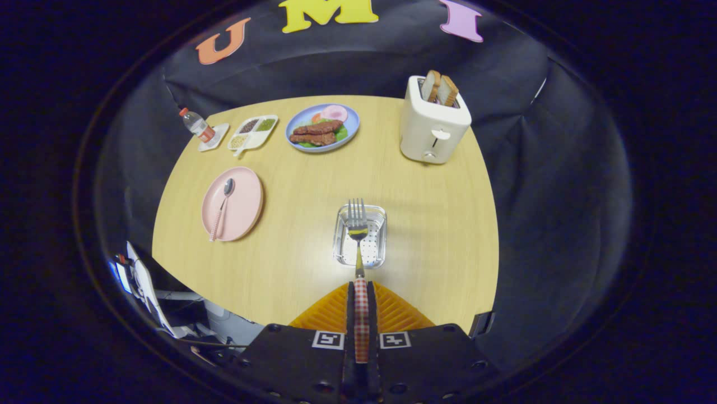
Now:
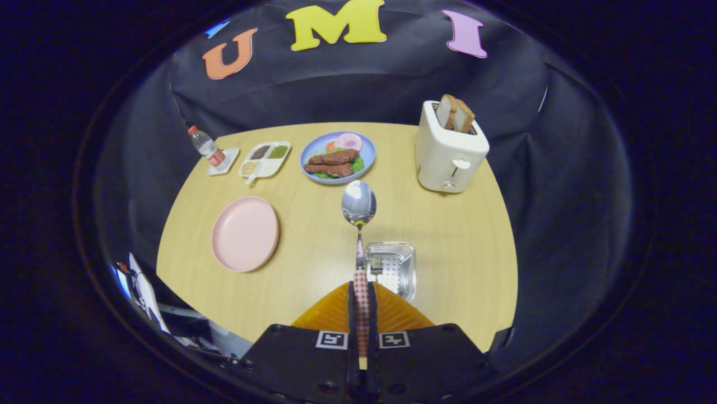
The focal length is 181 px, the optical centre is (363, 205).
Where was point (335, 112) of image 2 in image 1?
[324, 86]
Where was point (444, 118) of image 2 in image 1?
[427, 91]
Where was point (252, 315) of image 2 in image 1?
[239, 284]
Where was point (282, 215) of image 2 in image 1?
[266, 184]
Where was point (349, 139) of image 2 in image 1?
[335, 110]
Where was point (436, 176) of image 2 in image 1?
[416, 146]
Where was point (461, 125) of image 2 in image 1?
[444, 99]
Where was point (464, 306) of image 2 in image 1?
[441, 284]
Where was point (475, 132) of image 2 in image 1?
[458, 106]
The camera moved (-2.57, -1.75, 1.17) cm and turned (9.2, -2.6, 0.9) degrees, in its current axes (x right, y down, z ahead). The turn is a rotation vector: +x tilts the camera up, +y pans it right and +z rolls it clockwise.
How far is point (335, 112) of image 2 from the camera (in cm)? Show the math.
In image 1: (324, 86)
Lens distortion: too large to triangulate
Depth: about 64.4 cm
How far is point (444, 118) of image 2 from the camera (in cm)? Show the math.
In image 1: (427, 91)
Lens distortion: too large to triangulate
Depth: about 32.9 cm
